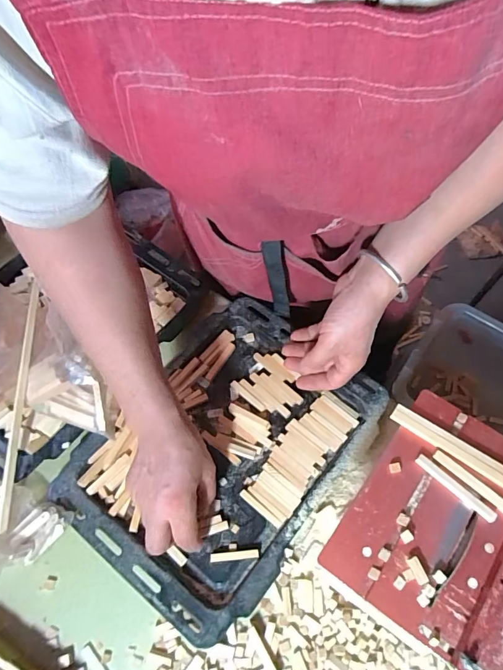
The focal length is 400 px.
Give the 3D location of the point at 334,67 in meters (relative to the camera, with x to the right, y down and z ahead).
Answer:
(0.044, -0.133, 0.211)

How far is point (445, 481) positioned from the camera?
1.101ft

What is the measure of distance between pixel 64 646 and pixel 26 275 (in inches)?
18.58

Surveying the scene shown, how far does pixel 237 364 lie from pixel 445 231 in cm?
30.7

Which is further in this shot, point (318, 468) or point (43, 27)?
point (318, 468)

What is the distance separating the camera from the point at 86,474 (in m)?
0.476

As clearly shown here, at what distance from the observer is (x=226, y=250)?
1.617 ft

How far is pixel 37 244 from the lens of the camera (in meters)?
0.351

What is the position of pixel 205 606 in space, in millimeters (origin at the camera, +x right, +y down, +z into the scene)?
(-46, 283, 397)

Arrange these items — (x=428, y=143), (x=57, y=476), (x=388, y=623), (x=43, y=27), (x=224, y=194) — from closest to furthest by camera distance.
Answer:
(x=43, y=27) < (x=428, y=143) < (x=224, y=194) < (x=388, y=623) < (x=57, y=476)

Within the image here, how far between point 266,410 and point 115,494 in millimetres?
201

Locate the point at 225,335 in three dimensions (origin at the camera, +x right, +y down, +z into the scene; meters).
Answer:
(-0.032, 0.004, 0.559)

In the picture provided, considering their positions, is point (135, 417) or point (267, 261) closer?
point (135, 417)

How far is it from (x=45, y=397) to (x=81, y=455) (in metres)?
0.078

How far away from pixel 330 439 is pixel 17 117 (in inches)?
16.11

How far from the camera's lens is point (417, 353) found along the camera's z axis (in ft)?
1.676

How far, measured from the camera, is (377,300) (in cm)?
38.5

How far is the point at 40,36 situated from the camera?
21.6 cm

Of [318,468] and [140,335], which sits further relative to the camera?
[318,468]

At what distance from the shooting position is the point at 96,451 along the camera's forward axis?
487 mm

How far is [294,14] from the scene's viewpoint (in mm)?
194

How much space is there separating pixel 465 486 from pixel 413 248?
225 mm

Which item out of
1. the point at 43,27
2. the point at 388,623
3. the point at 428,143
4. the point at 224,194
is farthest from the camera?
the point at 388,623
